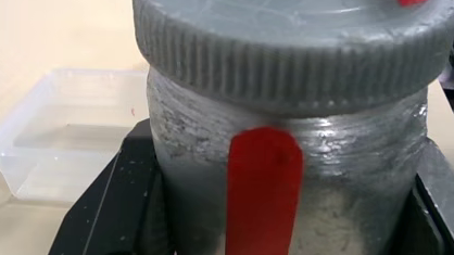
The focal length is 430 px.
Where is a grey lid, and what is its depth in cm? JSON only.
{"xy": [278, 26], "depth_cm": 5.6}
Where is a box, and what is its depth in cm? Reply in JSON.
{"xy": [66, 129], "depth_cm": 32.5}
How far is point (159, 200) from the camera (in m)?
0.069
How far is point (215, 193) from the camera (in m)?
0.063
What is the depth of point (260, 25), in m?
0.056
